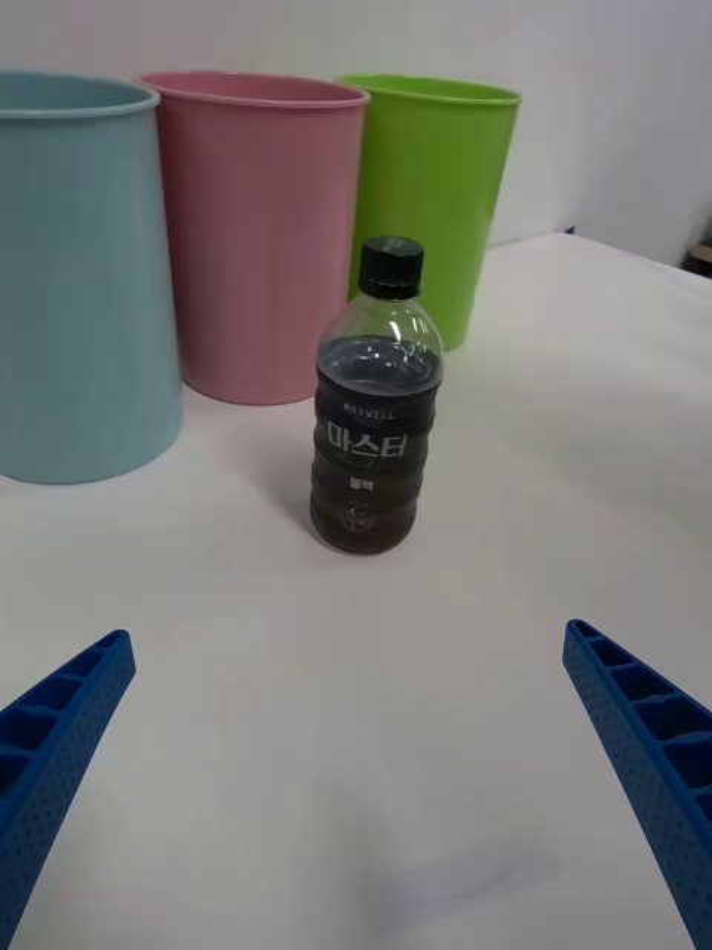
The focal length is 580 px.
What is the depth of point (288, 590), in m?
0.342
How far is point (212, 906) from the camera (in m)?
0.215
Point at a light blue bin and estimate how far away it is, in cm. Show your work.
Location: (89, 361)
Opposite edges: (90, 77), (90, 480)
Apparent span = 480 - 77 = 403 px
Actual span ≈ 26.3 cm
Depth = focal length · actual span / apparent span = 580 · 26.3 / 403 = 37.9 cm
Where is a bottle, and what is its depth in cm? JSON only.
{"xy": [378, 377], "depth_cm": 29.0}
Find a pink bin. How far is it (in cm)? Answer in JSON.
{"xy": [260, 202], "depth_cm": 38.9}
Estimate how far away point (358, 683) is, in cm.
29.3
